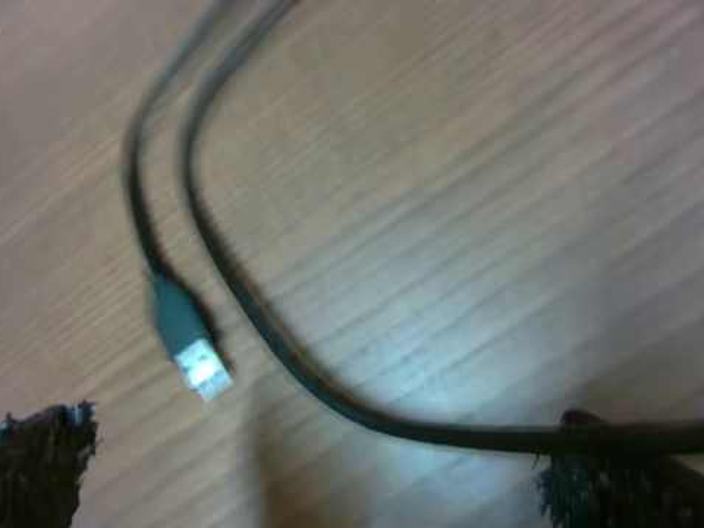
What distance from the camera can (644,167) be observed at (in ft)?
0.420

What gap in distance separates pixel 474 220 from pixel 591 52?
0.198ft

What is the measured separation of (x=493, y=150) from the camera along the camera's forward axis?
14.2cm

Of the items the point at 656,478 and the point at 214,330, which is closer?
the point at 656,478

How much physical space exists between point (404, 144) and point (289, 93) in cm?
5.1

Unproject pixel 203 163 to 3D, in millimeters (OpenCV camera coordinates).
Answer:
(-56, -38, 176)

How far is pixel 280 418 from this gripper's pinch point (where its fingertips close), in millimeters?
49

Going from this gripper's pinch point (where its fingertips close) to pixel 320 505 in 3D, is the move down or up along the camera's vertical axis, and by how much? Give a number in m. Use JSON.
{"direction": "down", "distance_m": 0.032}

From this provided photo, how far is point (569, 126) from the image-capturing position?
13.7 cm

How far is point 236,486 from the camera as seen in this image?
13.8 centimetres

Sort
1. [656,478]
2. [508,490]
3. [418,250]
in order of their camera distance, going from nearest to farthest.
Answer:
[656,478]
[508,490]
[418,250]

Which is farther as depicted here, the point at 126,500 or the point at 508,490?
the point at 126,500

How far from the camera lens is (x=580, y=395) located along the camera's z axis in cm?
11.8

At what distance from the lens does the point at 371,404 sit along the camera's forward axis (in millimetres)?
133

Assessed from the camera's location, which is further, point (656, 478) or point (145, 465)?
point (145, 465)

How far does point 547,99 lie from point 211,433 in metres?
0.142

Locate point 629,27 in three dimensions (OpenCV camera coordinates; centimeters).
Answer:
(8.0, -6.8, 14.0)

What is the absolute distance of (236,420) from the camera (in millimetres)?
144

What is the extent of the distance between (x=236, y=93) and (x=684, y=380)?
0.546ft

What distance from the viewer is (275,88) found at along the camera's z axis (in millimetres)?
175

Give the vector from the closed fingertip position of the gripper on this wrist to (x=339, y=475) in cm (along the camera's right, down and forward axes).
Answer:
(0.2, 2.4, 3.5)

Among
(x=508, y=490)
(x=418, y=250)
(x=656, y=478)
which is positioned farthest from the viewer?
(x=418, y=250)

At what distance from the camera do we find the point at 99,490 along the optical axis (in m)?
0.152

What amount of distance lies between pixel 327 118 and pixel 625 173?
0.301ft

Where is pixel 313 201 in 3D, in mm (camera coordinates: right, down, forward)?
(-13, -21, 156)

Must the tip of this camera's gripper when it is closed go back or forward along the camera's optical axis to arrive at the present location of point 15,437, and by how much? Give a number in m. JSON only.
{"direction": "back", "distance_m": 0.022}

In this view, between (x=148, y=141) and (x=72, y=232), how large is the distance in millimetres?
49
